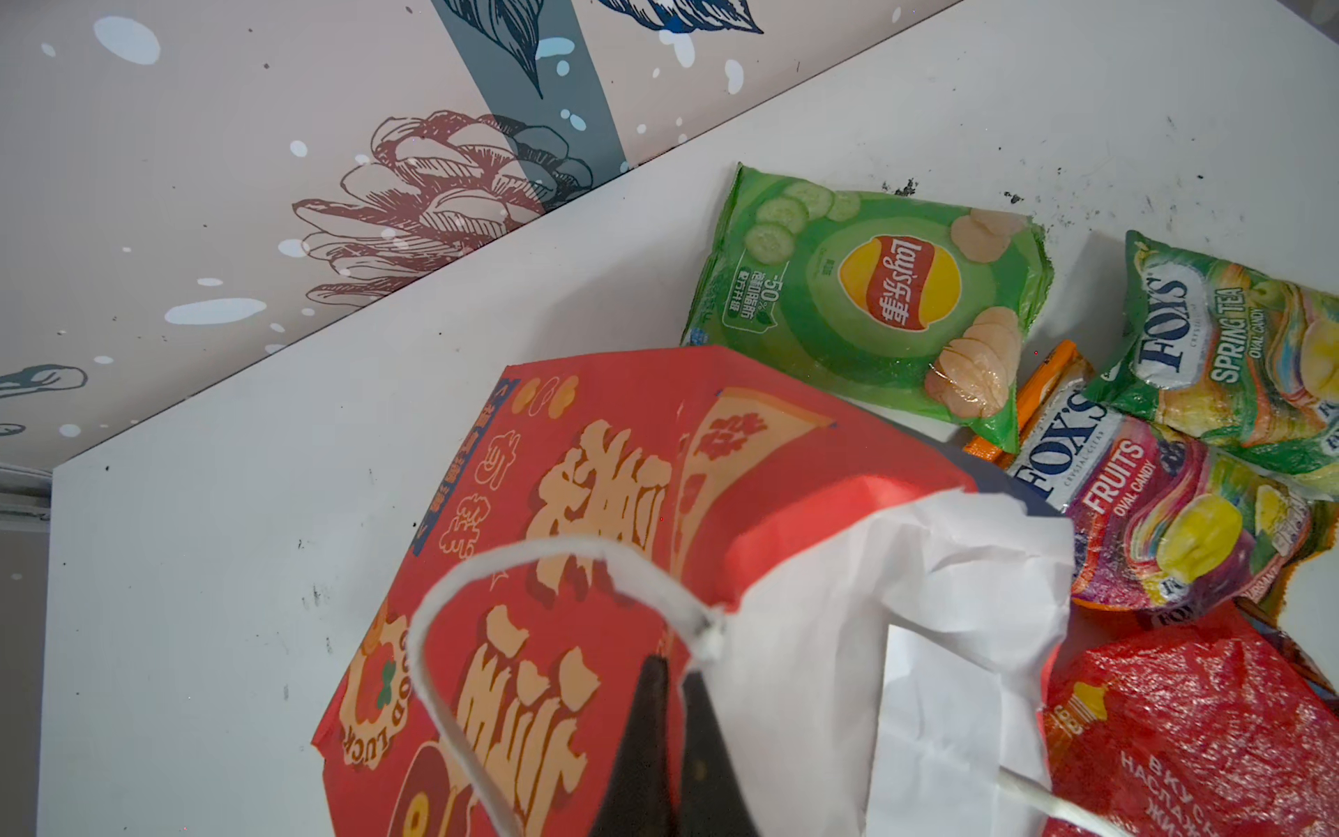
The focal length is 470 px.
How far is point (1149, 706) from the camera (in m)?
0.230
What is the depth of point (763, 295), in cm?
32.0
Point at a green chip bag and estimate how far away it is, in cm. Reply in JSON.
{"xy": [886, 294], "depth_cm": 30.6}
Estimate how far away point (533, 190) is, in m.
0.424
